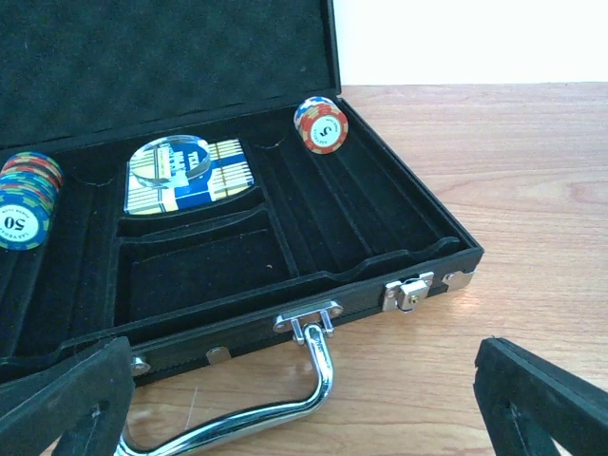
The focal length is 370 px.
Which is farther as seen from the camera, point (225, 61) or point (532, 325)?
point (225, 61)

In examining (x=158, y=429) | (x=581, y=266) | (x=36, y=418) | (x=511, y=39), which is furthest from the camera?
(x=511, y=39)

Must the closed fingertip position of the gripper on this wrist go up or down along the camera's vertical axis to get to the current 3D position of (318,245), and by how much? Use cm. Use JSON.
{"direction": "up", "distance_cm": 2.5}

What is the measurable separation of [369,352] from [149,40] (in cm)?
27.9

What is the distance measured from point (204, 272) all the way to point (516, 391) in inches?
7.24

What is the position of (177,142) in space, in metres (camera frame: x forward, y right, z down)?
(0.295, -0.098, -0.069)

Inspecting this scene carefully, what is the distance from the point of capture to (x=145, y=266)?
0.235 meters

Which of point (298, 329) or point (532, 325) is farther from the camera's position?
point (532, 325)

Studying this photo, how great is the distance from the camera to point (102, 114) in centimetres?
29.8

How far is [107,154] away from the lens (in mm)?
300

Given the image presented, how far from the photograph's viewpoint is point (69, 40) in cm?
27.4

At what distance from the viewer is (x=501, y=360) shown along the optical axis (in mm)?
83

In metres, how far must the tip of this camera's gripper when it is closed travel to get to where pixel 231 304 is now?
0.087

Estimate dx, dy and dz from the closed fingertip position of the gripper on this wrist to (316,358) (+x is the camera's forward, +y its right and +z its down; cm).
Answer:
(7.7, 0.7, 2.5)

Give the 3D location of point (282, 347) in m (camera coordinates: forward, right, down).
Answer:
(0.199, -0.010, 0.063)

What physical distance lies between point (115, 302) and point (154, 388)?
0.163ft

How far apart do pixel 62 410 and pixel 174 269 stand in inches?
6.53

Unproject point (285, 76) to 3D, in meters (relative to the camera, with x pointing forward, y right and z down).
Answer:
(0.327, -0.013, -0.135)

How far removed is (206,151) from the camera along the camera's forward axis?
11.22 inches

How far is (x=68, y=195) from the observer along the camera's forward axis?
0.282m

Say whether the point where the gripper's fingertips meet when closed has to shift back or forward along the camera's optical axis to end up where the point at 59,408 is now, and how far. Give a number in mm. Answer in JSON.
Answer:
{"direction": "back", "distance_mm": 26}

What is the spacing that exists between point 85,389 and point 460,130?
1.170 feet

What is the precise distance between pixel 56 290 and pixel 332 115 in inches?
8.98

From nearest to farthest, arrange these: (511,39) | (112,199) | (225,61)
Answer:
(112,199) → (225,61) → (511,39)

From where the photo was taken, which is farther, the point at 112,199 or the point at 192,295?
the point at 112,199

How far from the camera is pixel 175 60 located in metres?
0.298

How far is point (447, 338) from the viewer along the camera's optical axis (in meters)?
0.197
